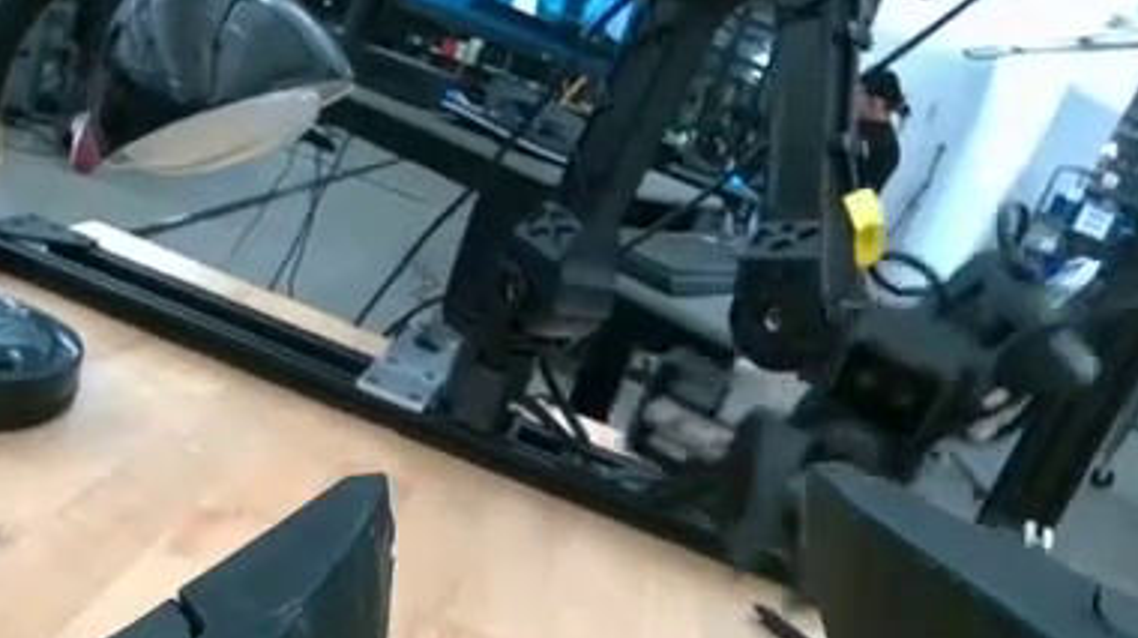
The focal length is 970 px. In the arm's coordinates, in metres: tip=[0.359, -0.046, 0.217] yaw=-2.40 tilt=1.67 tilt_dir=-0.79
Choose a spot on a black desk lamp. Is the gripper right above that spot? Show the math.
Black desk lamp: at (136, 52)
Going straight down, the gripper lands: below the image
Error right in the image ≈ -0.187 m
Error up in the image ≈ 0.349 m
Image right, in the arm's axes = (cos(yaw), sin(yaw)) = (cos(-2.40), sin(-2.40)) = (-0.737, -0.675)
Image up, in the arm's axes = (-sin(yaw), cos(yaw)) = (0.675, -0.737)
Move = error right × image right + error up × image up = -0.187 × (-0.737, -0.675) + 0.349 × (0.675, -0.737) = (0.373, -0.131) m
Target = tip + move = (0.359, -0.046) + (0.373, -0.131) = (0.732, -0.177) m
Length of the move = √(0.373² + (-0.131)²) = 0.395 m
Lined up (within 0.02 m)? 0.395 ≥ 0.02, so no
